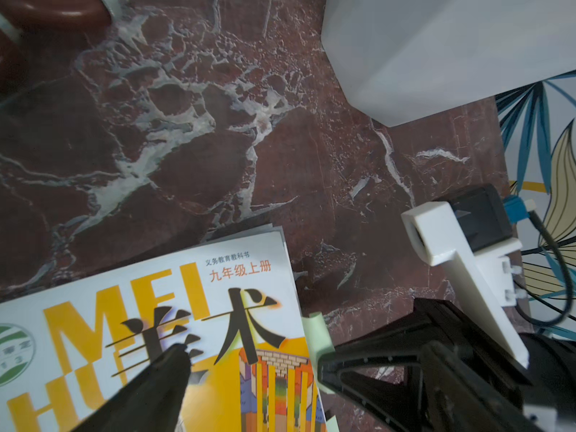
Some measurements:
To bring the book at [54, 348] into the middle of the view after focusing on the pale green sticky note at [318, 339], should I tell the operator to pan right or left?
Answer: left
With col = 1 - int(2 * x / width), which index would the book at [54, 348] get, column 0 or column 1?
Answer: column 1
